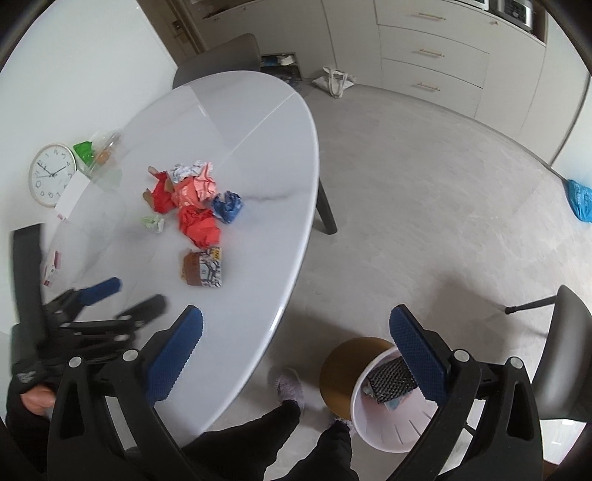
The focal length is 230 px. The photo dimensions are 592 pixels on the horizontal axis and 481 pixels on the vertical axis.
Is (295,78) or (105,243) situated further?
(295,78)

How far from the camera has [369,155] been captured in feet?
4.040

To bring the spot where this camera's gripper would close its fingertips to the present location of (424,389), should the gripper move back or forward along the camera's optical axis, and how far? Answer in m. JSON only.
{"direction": "back", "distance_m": 0.064}

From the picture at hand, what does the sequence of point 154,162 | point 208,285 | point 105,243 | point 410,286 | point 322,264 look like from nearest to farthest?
point 208,285, point 105,243, point 154,162, point 410,286, point 322,264

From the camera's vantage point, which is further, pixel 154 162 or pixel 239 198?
pixel 154 162

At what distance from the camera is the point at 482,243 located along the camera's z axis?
86.5 centimetres

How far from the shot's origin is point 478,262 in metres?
0.838

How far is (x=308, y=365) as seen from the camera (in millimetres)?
867

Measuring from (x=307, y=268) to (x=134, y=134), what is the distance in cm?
93.1

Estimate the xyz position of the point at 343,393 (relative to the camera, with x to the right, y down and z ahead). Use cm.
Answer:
(14.1, 43.6, 55.2)

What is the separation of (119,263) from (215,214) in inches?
9.84

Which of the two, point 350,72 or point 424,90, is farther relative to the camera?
point 350,72

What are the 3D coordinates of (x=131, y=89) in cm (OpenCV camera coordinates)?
(-72.2, -68.1, 62.9)

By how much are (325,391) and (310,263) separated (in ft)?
1.938

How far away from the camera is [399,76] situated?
1.250m

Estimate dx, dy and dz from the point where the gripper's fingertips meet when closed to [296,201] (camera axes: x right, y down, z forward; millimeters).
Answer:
(1, -93, 170)

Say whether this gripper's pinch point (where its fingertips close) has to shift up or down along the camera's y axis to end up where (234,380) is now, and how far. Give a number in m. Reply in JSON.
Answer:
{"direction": "down", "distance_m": 0.121}

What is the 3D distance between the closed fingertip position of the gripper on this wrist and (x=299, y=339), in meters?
0.877

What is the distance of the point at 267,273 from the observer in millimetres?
268

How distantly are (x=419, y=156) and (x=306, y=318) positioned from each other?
3.659 feet

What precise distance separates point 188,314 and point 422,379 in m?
0.107

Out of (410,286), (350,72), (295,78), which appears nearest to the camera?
(410,286)

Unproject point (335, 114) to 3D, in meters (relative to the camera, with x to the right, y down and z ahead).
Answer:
(0.296, -0.957, 1.464)

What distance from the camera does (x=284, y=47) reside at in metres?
1.516

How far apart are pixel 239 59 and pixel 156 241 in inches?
30.98

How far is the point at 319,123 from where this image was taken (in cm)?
145.5

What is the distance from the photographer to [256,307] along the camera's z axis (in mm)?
254
